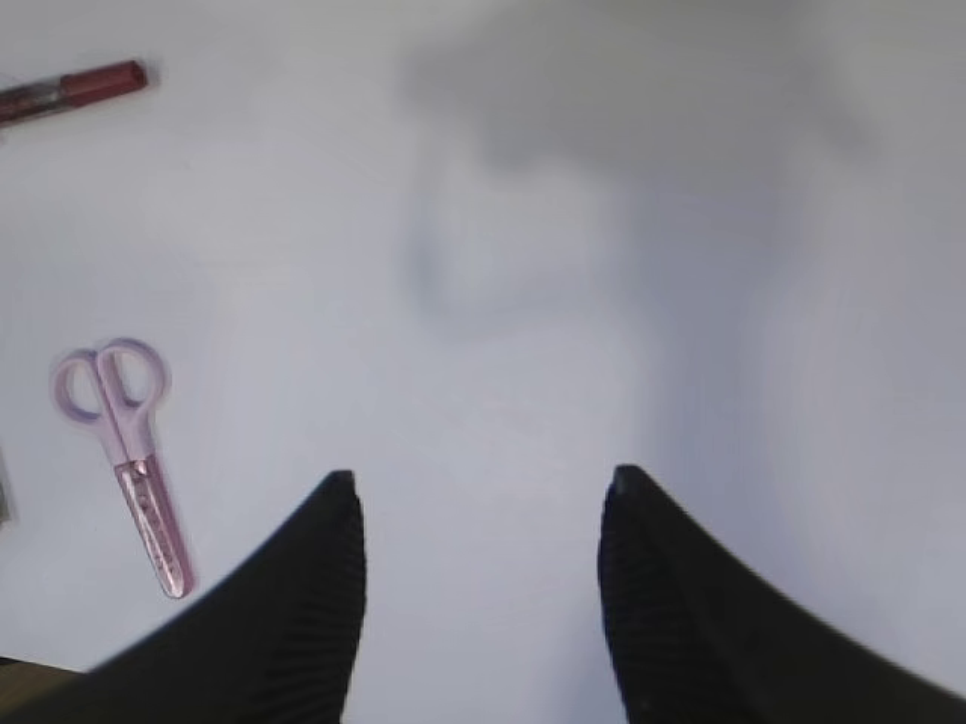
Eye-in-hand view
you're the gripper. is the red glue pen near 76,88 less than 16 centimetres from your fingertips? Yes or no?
No
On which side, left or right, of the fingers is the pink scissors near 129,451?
left
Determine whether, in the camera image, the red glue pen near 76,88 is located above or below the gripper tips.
Above
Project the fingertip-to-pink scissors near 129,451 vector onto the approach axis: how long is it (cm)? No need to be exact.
20
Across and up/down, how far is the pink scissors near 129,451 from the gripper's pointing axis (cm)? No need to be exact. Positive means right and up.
[-16, -12]
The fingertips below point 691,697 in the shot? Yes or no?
No
